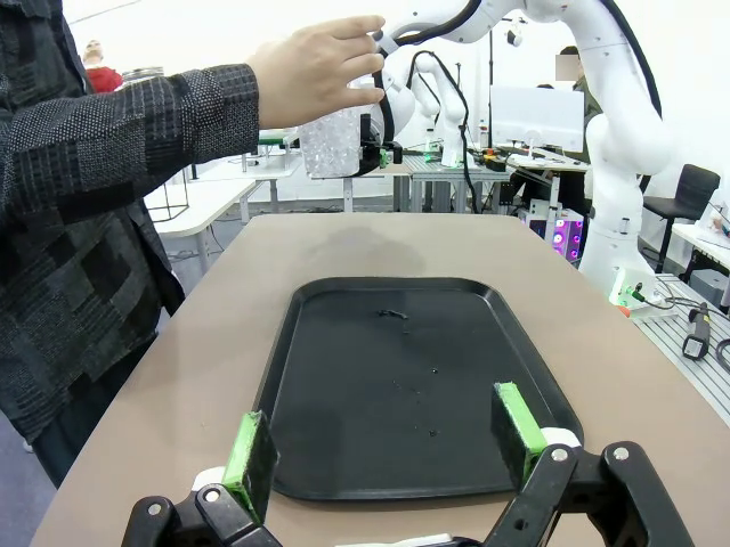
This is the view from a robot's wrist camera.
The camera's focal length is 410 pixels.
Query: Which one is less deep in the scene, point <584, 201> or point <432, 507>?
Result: Point <432, 507>.
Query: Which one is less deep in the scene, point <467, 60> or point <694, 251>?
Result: Point <694, 251>.
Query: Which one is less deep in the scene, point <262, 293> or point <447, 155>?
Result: Point <262, 293>.
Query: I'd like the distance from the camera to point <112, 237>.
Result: Close to 0.44 metres.
